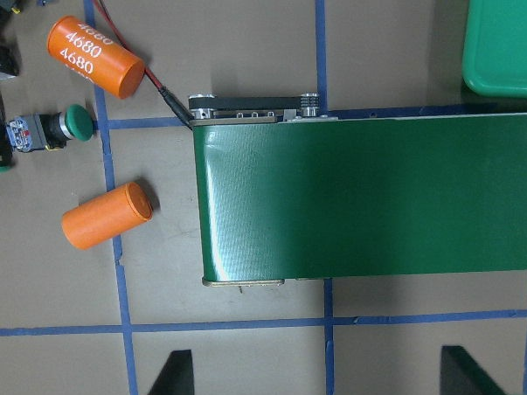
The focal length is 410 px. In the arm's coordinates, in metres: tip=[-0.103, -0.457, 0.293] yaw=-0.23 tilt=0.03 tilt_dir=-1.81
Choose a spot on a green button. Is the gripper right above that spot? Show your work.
Green button: at (79, 121)
Where the gripper would land: (296, 237)
Error right in the image ≈ -0.222 m
Error up in the image ≈ 0.118 m
Image right, in the arm's axes = (cos(yaw), sin(yaw)) = (cos(-0.23), sin(-0.23)) = (0.974, -0.228)
Image up, in the arm's axes = (-sin(yaw), cos(yaw)) = (0.228, 0.974)
Move = error right × image right + error up × image up = -0.222 × (0.974, -0.228) + 0.118 × (0.228, 0.974) = (-0.189, 0.166) m
Target = tip + move = (-0.103, -0.457) + (-0.189, 0.166) = (-0.292, -0.291) m
Distance to move = √((-0.189)² + 0.166²) = 0.252 m
Lined up (within 0.02 m)? 0.252 ≥ 0.02, so no
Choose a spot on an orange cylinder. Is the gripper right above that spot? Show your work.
Orange cylinder: at (76, 44)
Where the gripper would land: (296, 237)
Error right in the image ≈ -0.207 m
Error up in the image ≈ 0.189 m
Image right, in the arm's axes = (cos(yaw), sin(yaw)) = (cos(-0.23), sin(-0.23)) = (0.974, -0.228)
Image up, in the arm's axes = (-sin(yaw), cos(yaw)) = (0.228, 0.974)
Move = error right × image right + error up × image up = -0.207 × (0.974, -0.228) + 0.189 × (0.228, 0.974) = (-0.159, 0.231) m
Target = tip + move = (-0.103, -0.457) + (-0.159, 0.231) = (-0.262, -0.226) m
Distance to move = √((-0.159)² + 0.231²) = 0.280 m
Lined up (within 0.02 m)? 0.280 ≥ 0.02, so no
